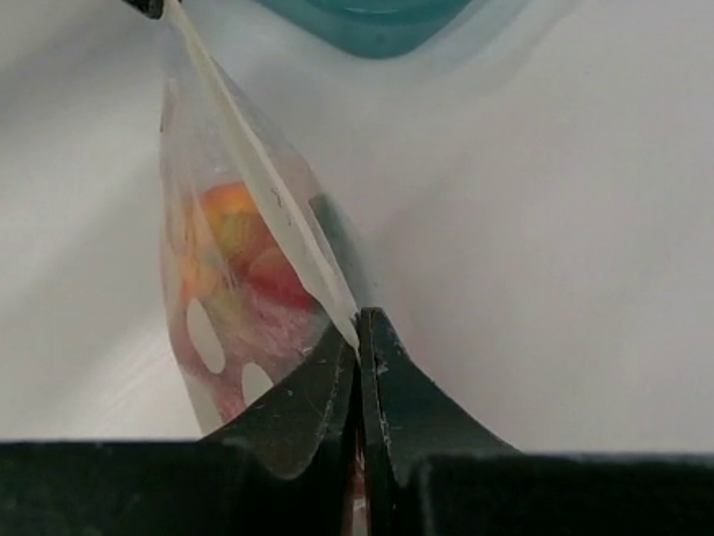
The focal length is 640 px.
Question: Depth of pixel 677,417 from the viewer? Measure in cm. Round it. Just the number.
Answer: 39

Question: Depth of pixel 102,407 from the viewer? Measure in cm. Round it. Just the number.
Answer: 41

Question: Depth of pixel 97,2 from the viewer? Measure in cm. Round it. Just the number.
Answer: 55

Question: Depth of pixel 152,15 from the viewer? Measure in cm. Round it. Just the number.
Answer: 30

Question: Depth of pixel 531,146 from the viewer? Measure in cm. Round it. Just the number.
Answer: 47

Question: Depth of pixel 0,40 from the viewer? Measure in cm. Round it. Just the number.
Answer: 54

